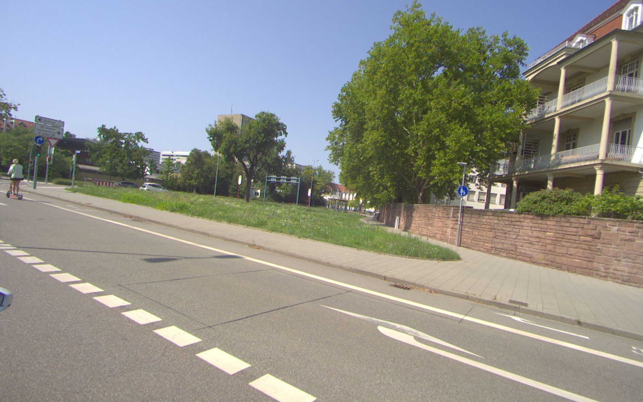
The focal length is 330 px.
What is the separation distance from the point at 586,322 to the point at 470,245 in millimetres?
12407

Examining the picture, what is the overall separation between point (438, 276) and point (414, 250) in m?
2.91

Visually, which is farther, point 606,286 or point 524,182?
point 524,182

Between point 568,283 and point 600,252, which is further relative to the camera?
point 600,252

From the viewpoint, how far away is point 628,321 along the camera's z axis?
6.72m

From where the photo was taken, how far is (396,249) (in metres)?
12.2

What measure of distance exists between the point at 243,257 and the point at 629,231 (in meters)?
13.4

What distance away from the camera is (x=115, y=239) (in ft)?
29.6

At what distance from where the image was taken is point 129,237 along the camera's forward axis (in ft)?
31.3

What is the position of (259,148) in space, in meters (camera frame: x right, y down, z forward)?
(-7.38, -6.78, 38.08)

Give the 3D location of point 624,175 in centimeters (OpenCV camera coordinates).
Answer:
(2077, -227, 2279)

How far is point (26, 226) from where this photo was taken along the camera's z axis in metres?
9.05

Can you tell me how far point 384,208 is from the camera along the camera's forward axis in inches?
1657

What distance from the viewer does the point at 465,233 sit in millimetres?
18766

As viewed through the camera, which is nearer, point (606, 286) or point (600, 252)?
point (606, 286)

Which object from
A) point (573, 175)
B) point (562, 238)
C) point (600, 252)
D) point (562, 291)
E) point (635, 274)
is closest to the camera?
point (562, 291)

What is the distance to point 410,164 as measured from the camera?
104 feet

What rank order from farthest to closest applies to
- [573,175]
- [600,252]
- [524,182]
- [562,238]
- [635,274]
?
1. [524,182]
2. [573,175]
3. [562,238]
4. [600,252]
5. [635,274]

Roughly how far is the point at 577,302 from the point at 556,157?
2236 cm

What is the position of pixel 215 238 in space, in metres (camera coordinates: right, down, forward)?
(-3.87, 1.00, 11.91)

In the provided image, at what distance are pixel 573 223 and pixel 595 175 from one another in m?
16.1

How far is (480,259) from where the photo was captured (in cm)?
1403

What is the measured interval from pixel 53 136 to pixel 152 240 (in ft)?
73.8
